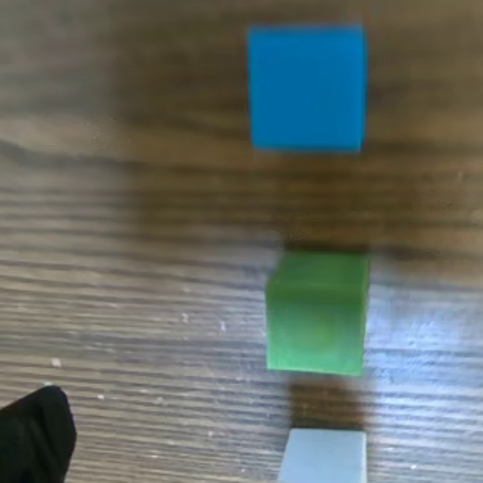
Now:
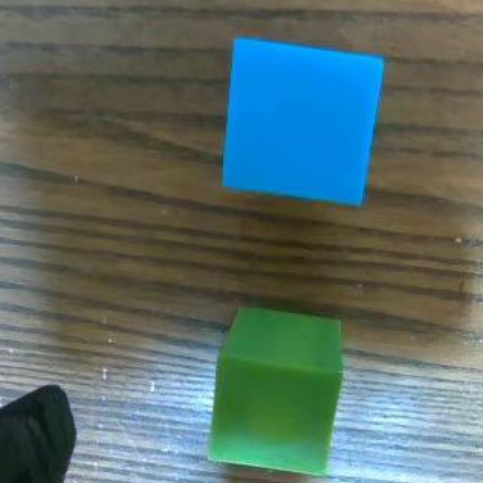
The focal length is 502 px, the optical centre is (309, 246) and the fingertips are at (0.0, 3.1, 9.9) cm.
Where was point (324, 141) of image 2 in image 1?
[325, 101]
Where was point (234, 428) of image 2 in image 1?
[285, 340]
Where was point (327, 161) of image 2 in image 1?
[329, 116]
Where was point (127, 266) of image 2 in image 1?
[195, 229]
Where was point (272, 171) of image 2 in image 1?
[289, 130]
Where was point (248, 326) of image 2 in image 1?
[290, 267]
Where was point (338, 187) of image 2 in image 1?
[338, 136]
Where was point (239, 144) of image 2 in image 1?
[263, 117]
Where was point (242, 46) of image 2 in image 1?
[254, 37]
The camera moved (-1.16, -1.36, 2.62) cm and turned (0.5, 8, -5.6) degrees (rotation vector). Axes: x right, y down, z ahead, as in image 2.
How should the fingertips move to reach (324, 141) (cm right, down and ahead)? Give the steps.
Same point in image 1: (325, 101)
Lens distortion: small
Corrected for the turn = (325, 101) rotated by (-0.5, -8, 5.6) degrees = (269, 104)
Disparity in x = 269 − 324 = -55 px
Pixels from centre = 269 − 309 = -40 px
Depth = (focal length × move right − pixels from centre × move ahead) / disparity = (502 × (-1.16) − (-40) × 2.62) / (-55) = (-582.32 − (-104.8)) / (-55) = -477.52 / (-55) = 8.7 cm
Right of the camera = (x − centre x) × depth / focal length = (324 − 309) × 8.7 / 502 = 0.3 cm
Down from the camera = (y − centre y) × depth / focal length = (141 − 246) × 8.7 / 502 = -1.8 cm
From the fingertips = (right, down, depth) − fingertips = (0.3, -1.8, 8.7) − (0.0, 3.1, 9.9) = (0.3, -4.9, -1.2) cm
Between the fingers? no
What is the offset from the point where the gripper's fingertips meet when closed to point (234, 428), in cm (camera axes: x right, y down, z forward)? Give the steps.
Same point in image 1: (285, 340)
Lens distortion: small
Corrected for the turn = (285, 340) rotated by (-0.5, -8, 5.6) degrees = (204, 340)
Disparity in y = 340 − 428 = -88 px
Pixels from centre = 340 − 246 = 94 px
Depth = (focal length × move down − pixels from centre × move ahead) / disparity = (502 × (-1.36) − 94 × 2.62) / (-88) = (-682.72 − 246.28) / (-88) = -929 / (-88) = 10.6 cm
Right of the camera = (x − centre x) × depth / focal length = (234 − 309) × 10.6 / 502 = -1.6 cm
Down from the camera = (y − centre y) × depth / focal length = (428 − 246) × 10.6 / 502 = 3.8 cm
From the fingertips = (right, down, depth) − fingertips = (-1.6, 3.8, 10.6) − (0.0, 3.1, 9.9) = (-1.6, 0.7, 0.7) cm
Between the fingers? maybe
